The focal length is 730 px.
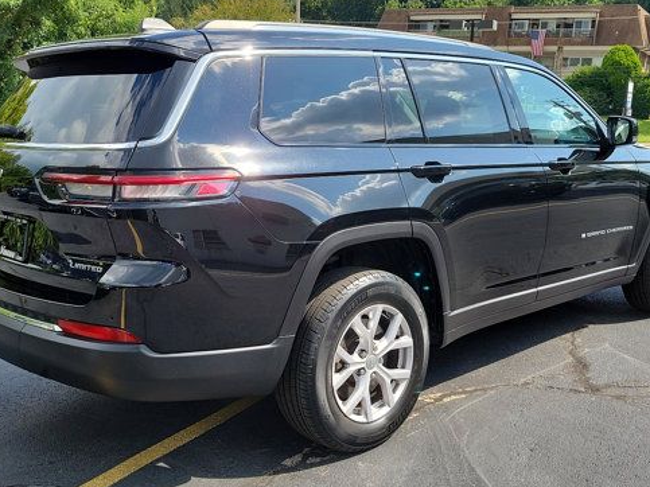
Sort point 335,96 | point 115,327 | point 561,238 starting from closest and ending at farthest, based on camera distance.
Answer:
point 115,327 → point 335,96 → point 561,238

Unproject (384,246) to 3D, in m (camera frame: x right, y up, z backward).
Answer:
(0.30, -0.02, -3.68)

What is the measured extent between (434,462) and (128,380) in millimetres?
1446

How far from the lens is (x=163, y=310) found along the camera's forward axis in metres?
2.86

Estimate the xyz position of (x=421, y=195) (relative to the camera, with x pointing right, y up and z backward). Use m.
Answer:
(0.48, 0.24, -3.62)

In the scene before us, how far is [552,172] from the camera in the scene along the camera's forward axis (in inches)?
176

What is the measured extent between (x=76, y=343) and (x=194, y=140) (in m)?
0.94

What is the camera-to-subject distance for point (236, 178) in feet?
9.67

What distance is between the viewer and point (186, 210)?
2.83 meters

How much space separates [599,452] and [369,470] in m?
1.12

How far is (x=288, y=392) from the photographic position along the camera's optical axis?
326cm

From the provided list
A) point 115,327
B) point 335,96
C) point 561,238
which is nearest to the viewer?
point 115,327

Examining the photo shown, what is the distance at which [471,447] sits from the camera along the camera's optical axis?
11.6 ft

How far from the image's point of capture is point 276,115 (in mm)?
3192

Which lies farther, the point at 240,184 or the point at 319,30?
the point at 319,30

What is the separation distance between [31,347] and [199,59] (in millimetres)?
1403

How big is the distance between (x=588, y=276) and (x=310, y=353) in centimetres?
255

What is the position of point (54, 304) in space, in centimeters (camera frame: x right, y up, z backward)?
(-112, -25, -306)

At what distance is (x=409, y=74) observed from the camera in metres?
3.85

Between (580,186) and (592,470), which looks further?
(580,186)

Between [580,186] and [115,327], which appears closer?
[115,327]

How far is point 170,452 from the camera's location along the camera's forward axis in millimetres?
3507

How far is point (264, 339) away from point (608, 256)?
301cm
